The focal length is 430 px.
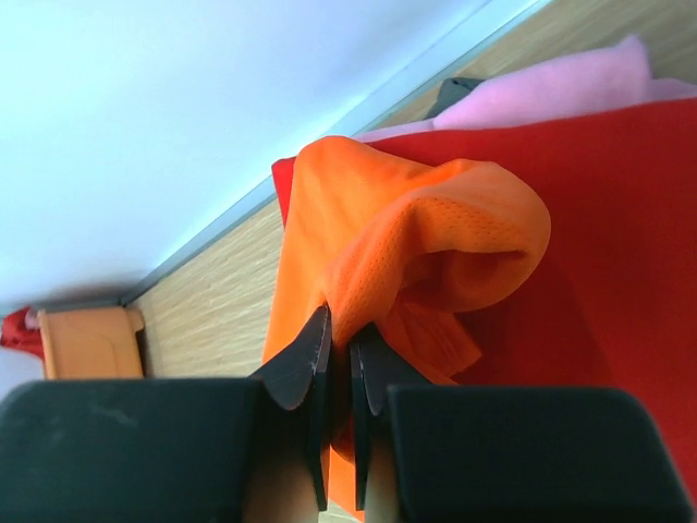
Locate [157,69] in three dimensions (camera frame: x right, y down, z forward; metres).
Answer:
(-0.127, -0.127, 0.279)

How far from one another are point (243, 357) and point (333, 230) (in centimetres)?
39.3

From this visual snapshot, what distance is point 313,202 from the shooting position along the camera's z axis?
0.789 ft

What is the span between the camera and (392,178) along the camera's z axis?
20.5 cm

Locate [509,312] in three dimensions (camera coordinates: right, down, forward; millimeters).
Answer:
(72, 23, 193)

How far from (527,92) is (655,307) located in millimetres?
113

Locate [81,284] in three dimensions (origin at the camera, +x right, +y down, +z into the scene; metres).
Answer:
(-0.516, 0.046, 0.811)

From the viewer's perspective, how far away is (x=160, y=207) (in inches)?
20.54

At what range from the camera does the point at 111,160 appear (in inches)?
14.95

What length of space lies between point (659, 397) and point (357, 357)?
0.143m

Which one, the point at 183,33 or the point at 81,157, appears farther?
the point at 81,157

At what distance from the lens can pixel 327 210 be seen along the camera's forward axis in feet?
0.760

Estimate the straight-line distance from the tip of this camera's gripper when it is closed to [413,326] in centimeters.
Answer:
3.7

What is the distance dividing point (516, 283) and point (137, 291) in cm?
92.2

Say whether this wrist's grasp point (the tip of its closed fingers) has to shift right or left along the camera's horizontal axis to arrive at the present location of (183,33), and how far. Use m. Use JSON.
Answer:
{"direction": "left", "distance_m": 0.097}

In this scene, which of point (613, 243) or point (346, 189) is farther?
point (346, 189)

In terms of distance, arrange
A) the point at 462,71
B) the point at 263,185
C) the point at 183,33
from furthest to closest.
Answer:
the point at 263,185 → the point at 462,71 → the point at 183,33

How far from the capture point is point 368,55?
327mm

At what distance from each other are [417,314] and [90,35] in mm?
238

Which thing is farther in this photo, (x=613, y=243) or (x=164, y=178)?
(x=164, y=178)

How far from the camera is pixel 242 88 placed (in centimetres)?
32.5

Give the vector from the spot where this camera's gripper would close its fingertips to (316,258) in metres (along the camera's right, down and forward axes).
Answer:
(-0.016, -0.019, 0.090)

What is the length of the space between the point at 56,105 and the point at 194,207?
0.866 feet

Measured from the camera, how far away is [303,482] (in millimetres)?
70

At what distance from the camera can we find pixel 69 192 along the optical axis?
1.381ft

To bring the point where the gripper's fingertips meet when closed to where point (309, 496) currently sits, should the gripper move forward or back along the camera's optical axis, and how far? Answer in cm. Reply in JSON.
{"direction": "back", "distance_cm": 7.1}

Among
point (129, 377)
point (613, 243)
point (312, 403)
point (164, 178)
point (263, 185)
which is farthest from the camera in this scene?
point (129, 377)
